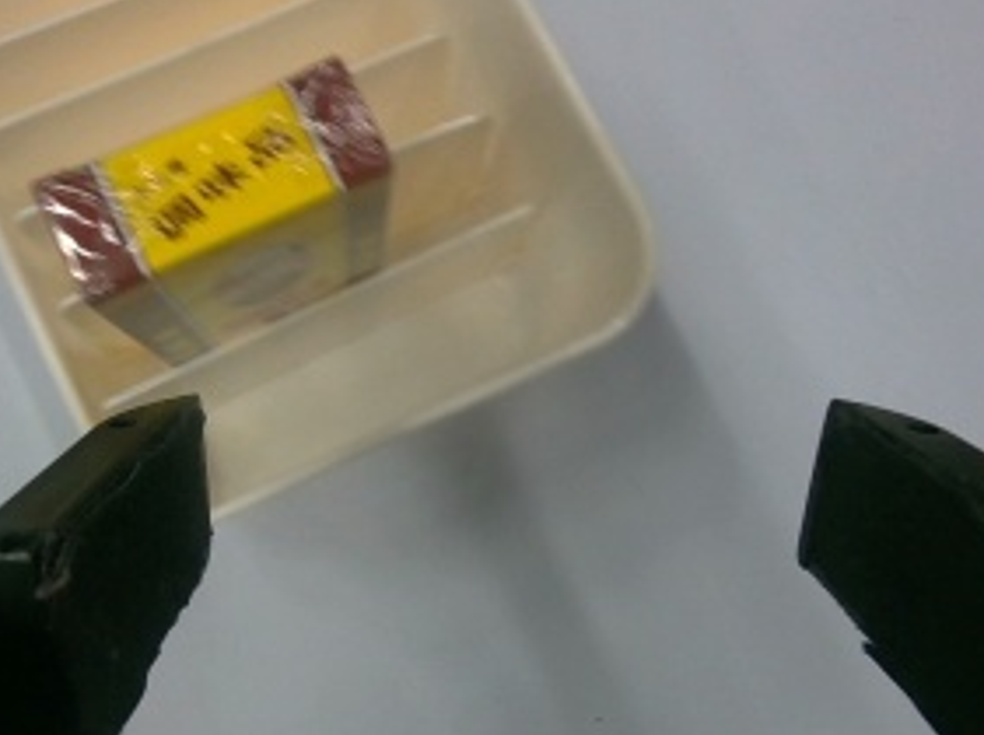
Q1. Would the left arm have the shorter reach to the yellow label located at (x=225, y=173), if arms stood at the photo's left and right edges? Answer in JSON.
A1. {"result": "yes"}

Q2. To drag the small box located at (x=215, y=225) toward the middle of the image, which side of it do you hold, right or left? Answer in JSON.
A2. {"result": "right"}

